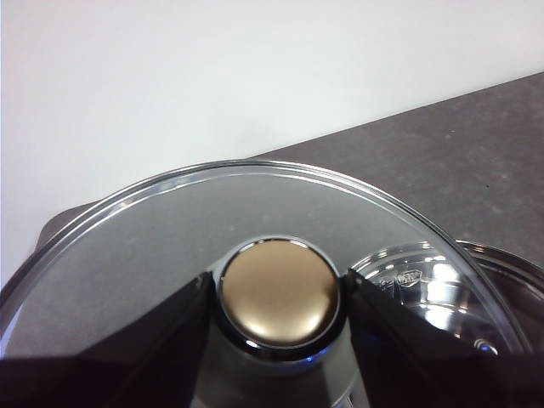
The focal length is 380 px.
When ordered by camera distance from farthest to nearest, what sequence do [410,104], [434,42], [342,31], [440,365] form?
[410,104], [434,42], [342,31], [440,365]

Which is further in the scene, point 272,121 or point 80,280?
point 272,121

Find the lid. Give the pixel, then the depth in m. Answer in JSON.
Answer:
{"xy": [254, 246], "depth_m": 0.126}

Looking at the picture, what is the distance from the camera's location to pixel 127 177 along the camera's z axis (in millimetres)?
793

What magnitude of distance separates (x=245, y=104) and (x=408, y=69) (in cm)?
34.0

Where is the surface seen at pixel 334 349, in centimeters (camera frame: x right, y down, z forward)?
(1.8, 4.8, 12.7)

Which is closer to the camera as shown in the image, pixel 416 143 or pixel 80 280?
pixel 80 280

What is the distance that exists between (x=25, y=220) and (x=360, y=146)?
713 millimetres

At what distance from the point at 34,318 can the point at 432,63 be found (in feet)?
2.707

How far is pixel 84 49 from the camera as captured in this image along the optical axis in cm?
63.5

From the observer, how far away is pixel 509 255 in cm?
38.1

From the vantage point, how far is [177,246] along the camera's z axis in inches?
7.50

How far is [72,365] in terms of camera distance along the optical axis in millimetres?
64

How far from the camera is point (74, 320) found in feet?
0.571

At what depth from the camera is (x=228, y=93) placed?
2.401 ft

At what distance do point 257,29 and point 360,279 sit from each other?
64.5cm

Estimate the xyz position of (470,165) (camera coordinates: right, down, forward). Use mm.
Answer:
(349, -71, 705)

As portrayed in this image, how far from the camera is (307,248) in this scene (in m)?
0.127
